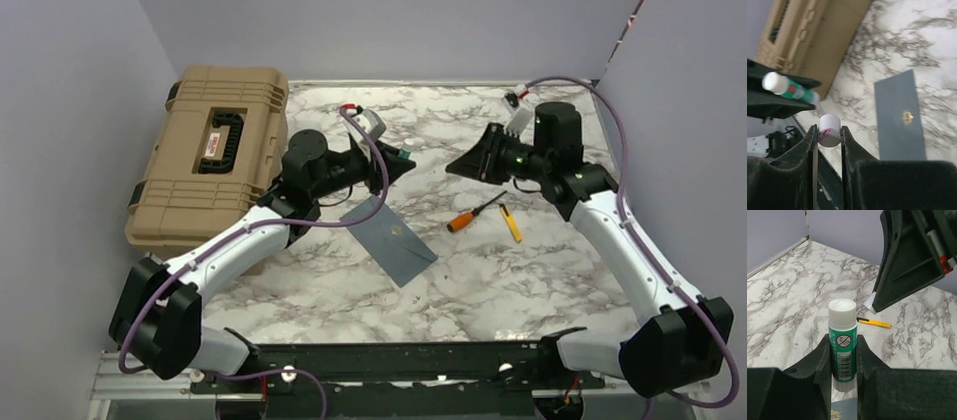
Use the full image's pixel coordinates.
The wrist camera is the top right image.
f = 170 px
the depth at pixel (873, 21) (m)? 0.514 metres.
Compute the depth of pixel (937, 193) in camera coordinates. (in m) 0.031 metres.
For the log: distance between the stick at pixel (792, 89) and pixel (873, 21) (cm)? 43.3 centimetres.
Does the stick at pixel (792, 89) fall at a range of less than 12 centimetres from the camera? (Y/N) N.
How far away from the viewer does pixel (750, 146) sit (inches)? 19.9 inches.
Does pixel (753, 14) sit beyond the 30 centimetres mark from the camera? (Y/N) Y.
